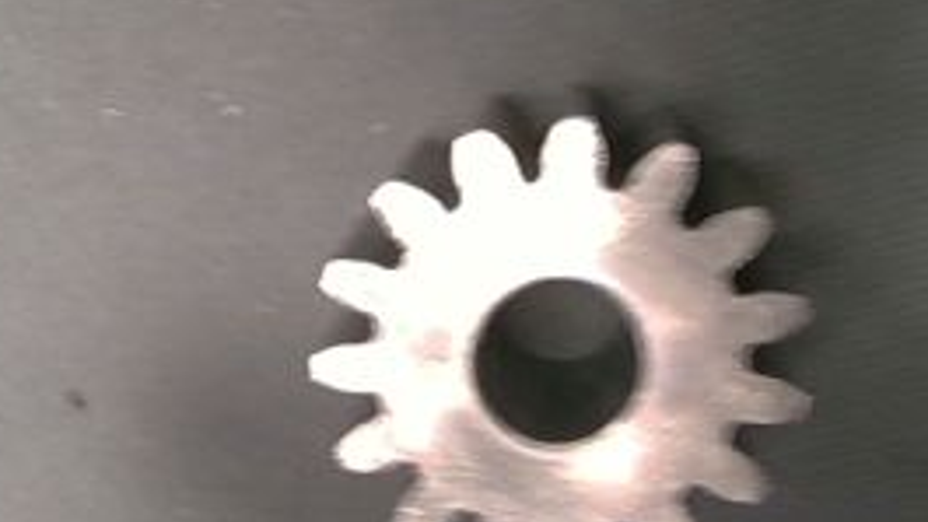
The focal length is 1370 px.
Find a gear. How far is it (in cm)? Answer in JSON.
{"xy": [527, 264], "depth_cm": 11.4}
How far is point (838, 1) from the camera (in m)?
0.129
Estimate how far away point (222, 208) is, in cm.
13.7
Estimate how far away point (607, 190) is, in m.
0.113
